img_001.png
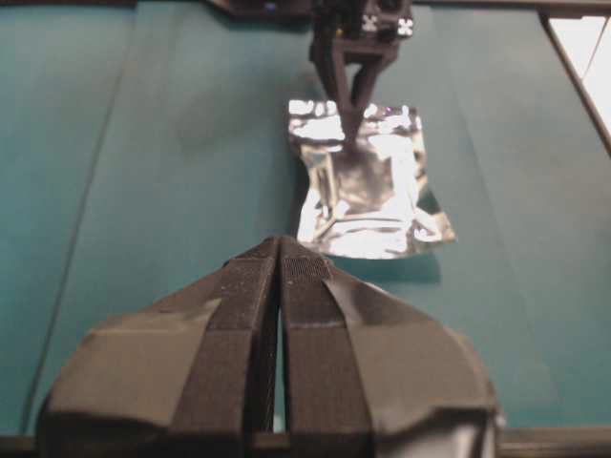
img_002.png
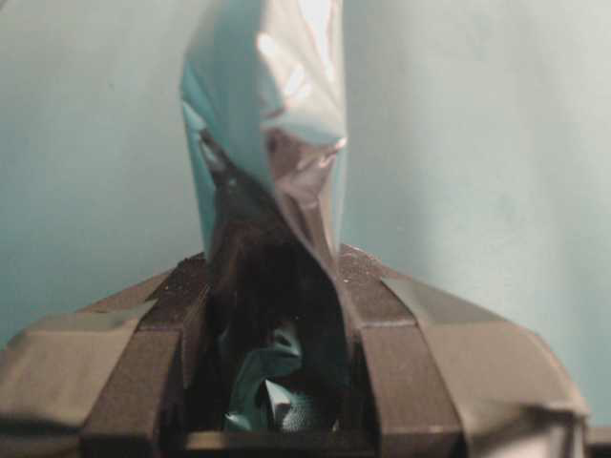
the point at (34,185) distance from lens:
0.19 meters
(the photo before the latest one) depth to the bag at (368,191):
0.49 meters
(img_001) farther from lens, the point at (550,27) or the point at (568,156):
the point at (550,27)
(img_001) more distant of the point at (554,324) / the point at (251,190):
the point at (251,190)
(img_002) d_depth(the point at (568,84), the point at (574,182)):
0.03 meters
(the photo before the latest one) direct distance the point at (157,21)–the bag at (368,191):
0.34 meters
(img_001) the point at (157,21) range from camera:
0.67 meters
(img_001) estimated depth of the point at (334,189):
0.49 meters
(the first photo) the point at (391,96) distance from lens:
0.59 meters
